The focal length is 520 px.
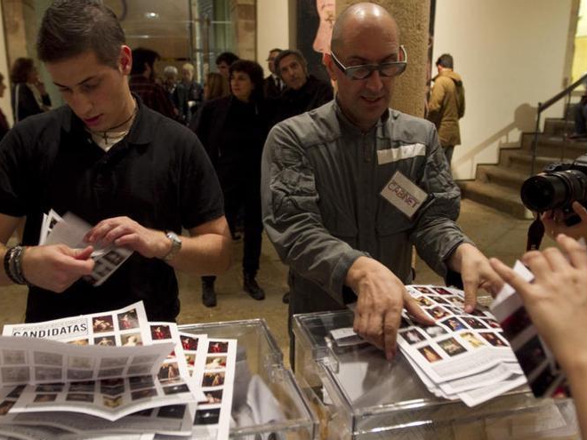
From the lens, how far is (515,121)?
8.06 meters

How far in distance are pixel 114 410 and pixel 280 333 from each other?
2.62m

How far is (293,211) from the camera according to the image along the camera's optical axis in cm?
148

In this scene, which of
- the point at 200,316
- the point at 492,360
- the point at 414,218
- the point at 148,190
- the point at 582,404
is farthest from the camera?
the point at 200,316

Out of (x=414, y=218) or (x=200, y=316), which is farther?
(x=200, y=316)

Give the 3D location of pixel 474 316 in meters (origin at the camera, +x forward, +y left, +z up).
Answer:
(1.19, -0.40, -0.21)

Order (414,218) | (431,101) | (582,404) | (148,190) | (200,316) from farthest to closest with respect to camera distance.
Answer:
(431,101) > (200,316) > (414,218) > (148,190) > (582,404)

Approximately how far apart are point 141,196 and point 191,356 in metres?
0.50

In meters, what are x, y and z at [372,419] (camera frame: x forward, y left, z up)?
(0.91, -0.13, -0.34)

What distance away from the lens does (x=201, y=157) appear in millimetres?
1430

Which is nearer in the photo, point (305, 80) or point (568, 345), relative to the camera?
point (568, 345)

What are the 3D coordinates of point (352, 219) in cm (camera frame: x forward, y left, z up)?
(160, -18, 0)

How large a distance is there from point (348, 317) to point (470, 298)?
0.28m

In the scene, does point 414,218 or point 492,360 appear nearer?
point 492,360

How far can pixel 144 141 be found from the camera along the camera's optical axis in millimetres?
1375

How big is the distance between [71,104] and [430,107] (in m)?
5.98

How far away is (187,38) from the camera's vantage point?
25.1 ft

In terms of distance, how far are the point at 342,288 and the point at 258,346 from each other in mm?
252

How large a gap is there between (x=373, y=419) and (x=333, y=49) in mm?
1005

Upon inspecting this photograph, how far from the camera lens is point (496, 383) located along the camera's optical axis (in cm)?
95

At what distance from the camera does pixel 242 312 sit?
3.74 metres

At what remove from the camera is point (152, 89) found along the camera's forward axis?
12.7ft

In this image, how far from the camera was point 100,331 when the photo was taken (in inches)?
40.0
